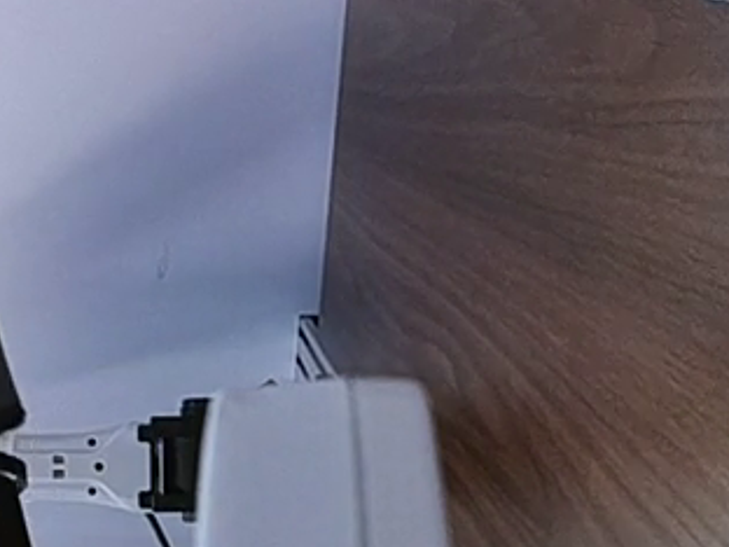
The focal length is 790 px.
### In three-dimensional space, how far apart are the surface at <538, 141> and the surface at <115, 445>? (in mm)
351 millimeters

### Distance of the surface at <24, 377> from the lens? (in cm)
About 71.9 centimeters from the camera.

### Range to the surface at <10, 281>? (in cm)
Around 69.2 centimeters.

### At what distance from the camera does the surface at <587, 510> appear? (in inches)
Maybe 11.1 inches.

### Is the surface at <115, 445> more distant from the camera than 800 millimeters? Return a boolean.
False

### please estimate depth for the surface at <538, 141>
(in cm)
Approximately 33.4 centimeters.

